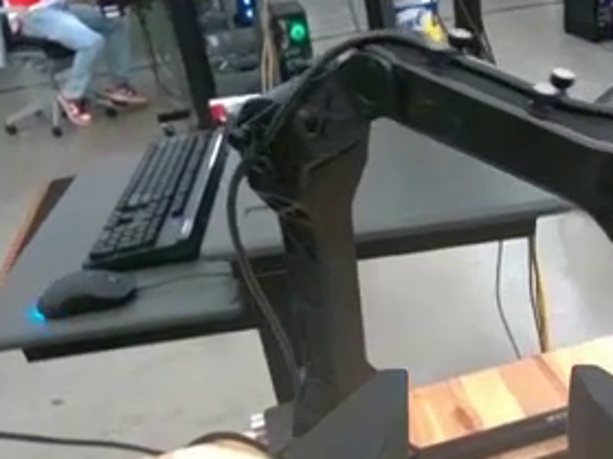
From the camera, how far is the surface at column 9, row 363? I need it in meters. Roughly 2.690 m.
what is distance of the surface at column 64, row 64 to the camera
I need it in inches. Roughly 204.7 in.
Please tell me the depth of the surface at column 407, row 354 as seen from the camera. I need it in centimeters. Roughly 218.8 cm.
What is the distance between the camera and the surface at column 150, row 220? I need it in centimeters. Roughly 111.0 cm.
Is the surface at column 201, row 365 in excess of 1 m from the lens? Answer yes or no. Yes.
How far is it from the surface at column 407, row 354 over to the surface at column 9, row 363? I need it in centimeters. Roughly 144.4 cm.
